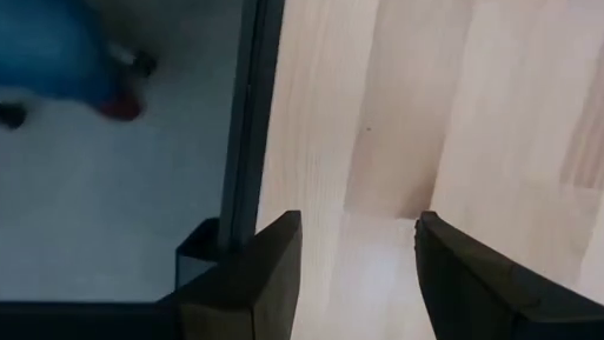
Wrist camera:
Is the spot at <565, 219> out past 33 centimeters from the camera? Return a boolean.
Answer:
false
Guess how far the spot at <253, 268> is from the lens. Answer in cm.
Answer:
around 7.0 centimeters
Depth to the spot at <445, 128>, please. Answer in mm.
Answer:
around 194 millimeters
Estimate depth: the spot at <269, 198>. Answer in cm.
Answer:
around 20.8 centimeters
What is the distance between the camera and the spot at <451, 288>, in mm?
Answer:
around 80 millimeters
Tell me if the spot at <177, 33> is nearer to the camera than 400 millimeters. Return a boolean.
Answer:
false
